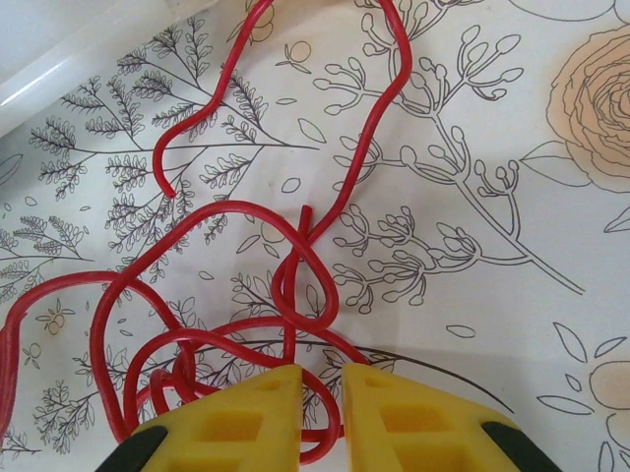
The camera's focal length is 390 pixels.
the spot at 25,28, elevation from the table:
3.9 centimetres
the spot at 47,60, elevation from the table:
3.4 centimetres
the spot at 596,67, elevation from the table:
0.0 centimetres
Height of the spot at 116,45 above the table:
2.9 centimetres
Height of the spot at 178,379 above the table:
1.5 centimetres
